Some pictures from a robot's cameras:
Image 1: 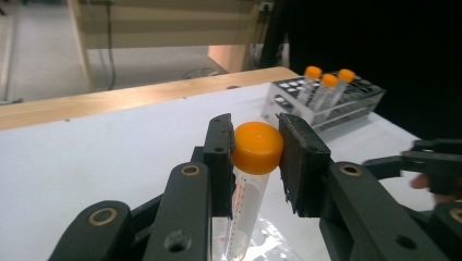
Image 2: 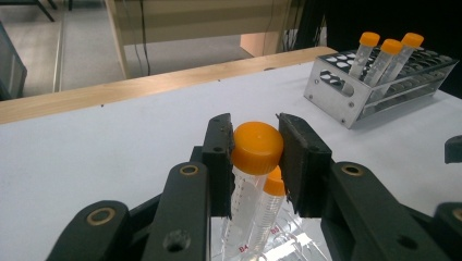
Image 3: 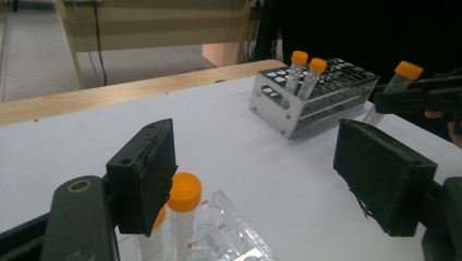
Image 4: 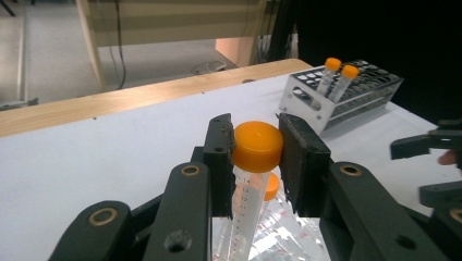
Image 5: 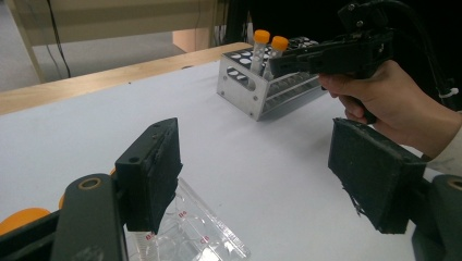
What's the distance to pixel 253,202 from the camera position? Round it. 0.3 m
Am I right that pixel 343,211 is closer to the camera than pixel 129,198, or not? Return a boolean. false
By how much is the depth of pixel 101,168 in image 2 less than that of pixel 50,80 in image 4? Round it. 1.4 m
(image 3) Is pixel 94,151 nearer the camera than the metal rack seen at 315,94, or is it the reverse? pixel 94,151
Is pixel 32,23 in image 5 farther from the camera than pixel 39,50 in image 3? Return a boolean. false
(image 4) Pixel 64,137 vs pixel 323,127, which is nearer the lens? pixel 64,137
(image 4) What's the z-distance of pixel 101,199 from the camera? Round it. 0.3 m
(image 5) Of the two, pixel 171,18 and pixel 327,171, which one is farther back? pixel 171,18
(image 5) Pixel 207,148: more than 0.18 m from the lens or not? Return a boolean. true
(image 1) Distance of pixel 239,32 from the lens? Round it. 1.8 m
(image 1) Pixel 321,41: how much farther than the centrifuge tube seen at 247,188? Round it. 1.2 m
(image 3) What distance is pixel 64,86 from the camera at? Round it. 1.6 m
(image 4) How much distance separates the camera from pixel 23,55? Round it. 1.9 m
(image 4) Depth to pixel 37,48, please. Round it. 2.0 m
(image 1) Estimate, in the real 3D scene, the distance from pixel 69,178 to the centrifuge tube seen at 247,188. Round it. 0.3 m
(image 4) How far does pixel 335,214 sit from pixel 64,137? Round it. 0.4 m
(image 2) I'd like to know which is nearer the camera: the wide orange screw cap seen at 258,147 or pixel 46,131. the wide orange screw cap seen at 258,147
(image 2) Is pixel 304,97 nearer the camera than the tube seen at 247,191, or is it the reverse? the tube seen at 247,191
